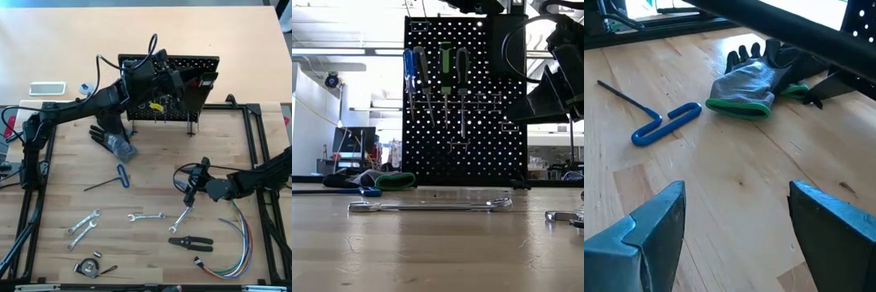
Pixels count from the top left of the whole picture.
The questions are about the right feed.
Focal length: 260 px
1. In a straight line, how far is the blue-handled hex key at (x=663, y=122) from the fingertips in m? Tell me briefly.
Distance is 0.240 meters.
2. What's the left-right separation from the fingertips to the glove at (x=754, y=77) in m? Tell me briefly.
Just about 0.043 meters to the right.
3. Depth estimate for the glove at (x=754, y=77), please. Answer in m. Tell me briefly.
0.356 meters or so.
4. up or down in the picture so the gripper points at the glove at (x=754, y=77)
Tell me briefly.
Go up.
